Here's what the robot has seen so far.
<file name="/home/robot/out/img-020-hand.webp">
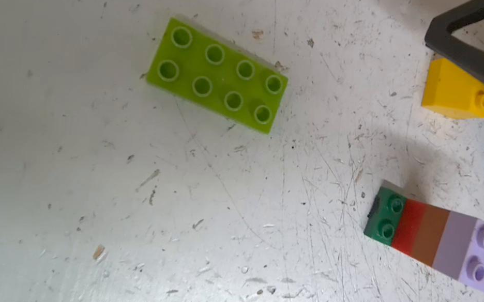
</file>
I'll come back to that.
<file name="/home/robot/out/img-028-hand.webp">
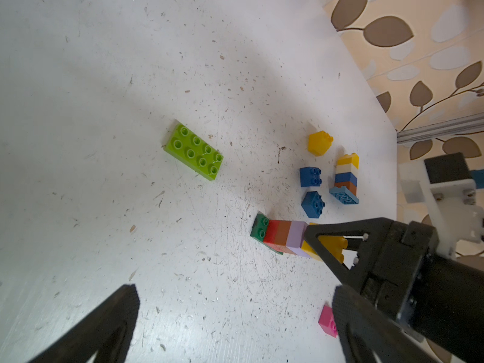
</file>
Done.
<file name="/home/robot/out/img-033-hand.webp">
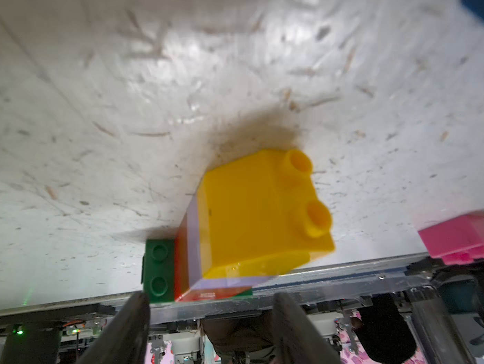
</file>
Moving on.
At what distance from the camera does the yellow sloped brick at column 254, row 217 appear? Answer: I'd estimate 7 centimeters.
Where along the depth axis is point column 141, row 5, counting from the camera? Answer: About 4 centimeters.
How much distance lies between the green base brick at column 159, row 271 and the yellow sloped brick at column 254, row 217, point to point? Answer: Close to 8 centimeters.
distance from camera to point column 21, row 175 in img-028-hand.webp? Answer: It's roughly 14 centimeters from the lens.
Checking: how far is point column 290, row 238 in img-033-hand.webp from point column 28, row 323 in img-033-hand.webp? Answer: It's about 38 centimeters.
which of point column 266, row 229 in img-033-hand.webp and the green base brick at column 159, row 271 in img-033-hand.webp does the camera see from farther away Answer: The green base brick at column 159, row 271 in img-033-hand.webp.
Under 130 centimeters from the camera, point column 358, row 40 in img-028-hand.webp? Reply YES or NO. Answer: YES
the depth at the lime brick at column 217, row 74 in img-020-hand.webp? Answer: Around 18 centimeters.
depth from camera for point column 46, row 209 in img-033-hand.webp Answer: Close to 8 centimeters.
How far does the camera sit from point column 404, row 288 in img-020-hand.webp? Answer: Estimated at 22 centimeters.
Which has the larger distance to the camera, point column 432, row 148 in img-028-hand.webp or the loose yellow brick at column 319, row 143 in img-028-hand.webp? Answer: Point column 432, row 148 in img-028-hand.webp, by depth.
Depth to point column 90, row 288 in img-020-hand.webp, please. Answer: Its depth is about 18 centimeters.
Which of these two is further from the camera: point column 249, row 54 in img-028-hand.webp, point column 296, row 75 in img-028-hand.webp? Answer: Point column 296, row 75 in img-028-hand.webp sits farther back.
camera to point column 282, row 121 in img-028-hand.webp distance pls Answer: 34 centimeters.
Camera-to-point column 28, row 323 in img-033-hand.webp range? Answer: Approximately 27 centimeters.
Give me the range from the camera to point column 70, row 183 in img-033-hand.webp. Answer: 7 centimeters from the camera.
